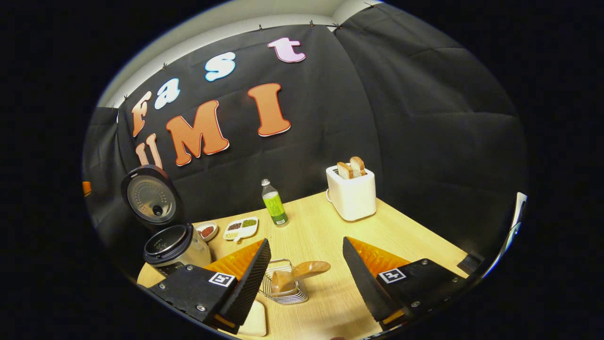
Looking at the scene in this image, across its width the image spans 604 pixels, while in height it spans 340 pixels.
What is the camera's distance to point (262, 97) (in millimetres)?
664

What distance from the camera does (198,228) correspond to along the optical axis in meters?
0.63

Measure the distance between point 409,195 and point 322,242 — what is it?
603 millimetres

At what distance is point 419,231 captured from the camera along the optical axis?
0.958ft

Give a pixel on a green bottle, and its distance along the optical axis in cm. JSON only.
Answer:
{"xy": [274, 203], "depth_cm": 53.5}

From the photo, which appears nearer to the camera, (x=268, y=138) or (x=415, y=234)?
(x=415, y=234)

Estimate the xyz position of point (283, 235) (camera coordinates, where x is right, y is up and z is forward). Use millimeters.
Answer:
(-69, -245, 489)

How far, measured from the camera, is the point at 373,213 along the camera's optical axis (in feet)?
1.47

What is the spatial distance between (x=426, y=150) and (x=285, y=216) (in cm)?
71.8

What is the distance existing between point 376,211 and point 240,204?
69.4cm

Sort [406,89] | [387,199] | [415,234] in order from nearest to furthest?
[415,234] → [406,89] → [387,199]

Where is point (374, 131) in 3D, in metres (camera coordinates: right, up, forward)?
(0.419, 0.288, 0.790)

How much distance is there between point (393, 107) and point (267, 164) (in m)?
0.75

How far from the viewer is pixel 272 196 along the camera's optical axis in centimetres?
53.1

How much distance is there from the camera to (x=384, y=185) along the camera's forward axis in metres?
0.85

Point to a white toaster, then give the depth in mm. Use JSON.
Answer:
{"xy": [351, 193], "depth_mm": 421}

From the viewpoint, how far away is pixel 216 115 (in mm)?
637

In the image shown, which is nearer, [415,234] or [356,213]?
[415,234]

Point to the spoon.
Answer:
(299, 273)

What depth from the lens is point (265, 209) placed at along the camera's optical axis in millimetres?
754
